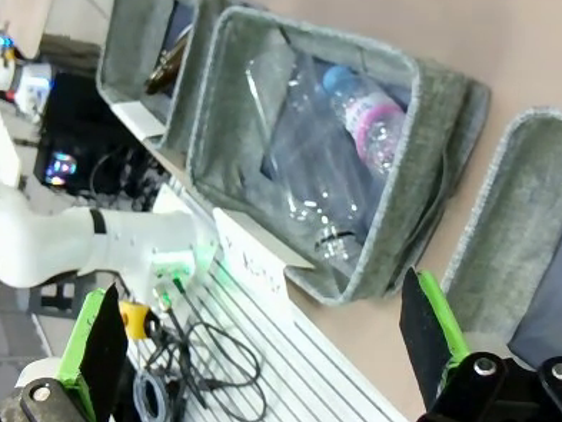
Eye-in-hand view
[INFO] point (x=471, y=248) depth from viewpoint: 358 mm.
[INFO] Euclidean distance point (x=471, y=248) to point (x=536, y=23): 211 mm.
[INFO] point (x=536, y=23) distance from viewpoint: 399 mm.
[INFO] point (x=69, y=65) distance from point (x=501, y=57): 1748 mm.
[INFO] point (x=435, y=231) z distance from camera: 465 mm.
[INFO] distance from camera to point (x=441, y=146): 417 mm.
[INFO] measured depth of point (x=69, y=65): 1804 mm.
